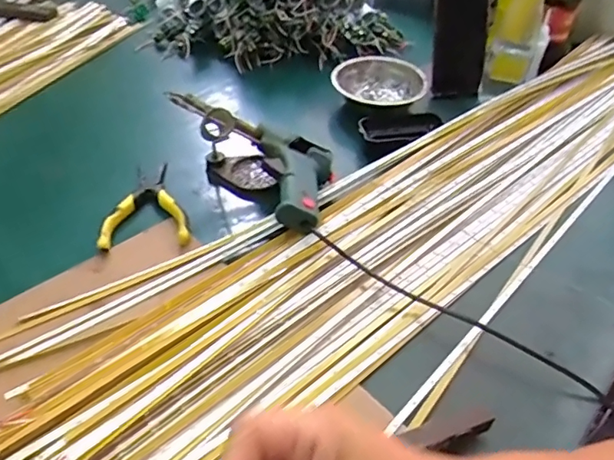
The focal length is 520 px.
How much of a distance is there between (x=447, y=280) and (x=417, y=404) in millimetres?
133

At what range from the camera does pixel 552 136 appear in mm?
609

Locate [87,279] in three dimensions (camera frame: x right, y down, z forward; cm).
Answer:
(-20.2, 4.6, 48.3)

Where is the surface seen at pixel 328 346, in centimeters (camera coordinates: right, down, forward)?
(1.8, 9.7, 43.6)

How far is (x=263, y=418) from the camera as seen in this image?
228 millimetres

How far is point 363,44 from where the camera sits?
758 mm

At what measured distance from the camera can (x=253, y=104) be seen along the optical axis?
73.5 centimetres

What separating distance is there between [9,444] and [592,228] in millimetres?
530

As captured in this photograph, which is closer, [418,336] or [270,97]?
[418,336]

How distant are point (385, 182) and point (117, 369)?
31.0cm

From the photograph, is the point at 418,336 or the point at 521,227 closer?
the point at 418,336

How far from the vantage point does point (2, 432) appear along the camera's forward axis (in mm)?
363

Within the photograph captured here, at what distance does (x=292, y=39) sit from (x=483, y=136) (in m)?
0.328

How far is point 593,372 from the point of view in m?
0.435

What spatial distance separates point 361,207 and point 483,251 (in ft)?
0.411

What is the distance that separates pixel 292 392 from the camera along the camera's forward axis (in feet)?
1.336

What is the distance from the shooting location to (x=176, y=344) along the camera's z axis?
41.6 centimetres

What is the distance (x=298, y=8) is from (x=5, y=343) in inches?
22.25

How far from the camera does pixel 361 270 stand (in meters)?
0.474

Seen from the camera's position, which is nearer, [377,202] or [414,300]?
[414,300]

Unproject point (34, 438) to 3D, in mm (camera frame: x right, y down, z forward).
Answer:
(-187, 143, 361)

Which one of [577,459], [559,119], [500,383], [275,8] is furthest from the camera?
[275,8]

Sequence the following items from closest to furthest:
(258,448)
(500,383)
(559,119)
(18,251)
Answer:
(258,448), (500,383), (18,251), (559,119)
